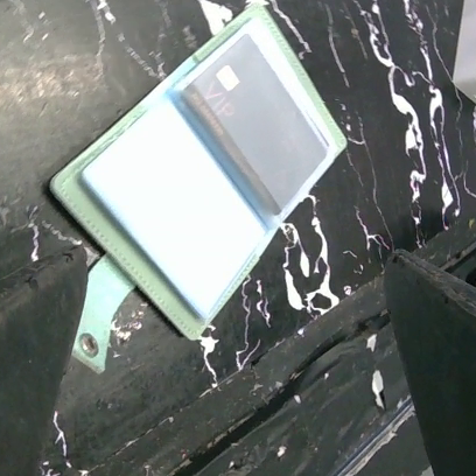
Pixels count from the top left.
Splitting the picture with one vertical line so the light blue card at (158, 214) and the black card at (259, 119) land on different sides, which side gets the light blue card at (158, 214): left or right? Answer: Left
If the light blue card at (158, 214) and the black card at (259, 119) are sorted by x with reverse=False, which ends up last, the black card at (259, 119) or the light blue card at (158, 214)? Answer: The black card
